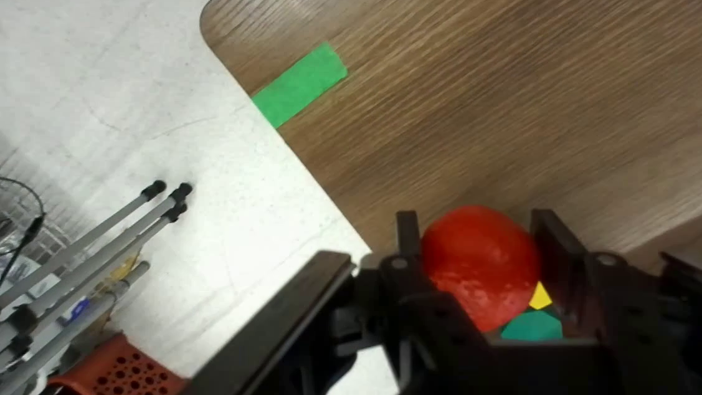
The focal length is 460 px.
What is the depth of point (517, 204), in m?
0.296
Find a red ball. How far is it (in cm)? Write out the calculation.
Pixel: (480, 255)
Edges: (440, 218), (528, 305)
Apparent span = sqrt((528 - 440)**2 + (305 - 218)**2) = 124 px
Real span ~ 4.2 cm
Distance from the camera = focal length * real span / apparent span = 460 * 4.2 / 124 = 15.6 cm
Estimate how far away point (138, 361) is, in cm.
111.1
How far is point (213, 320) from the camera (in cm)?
110.0
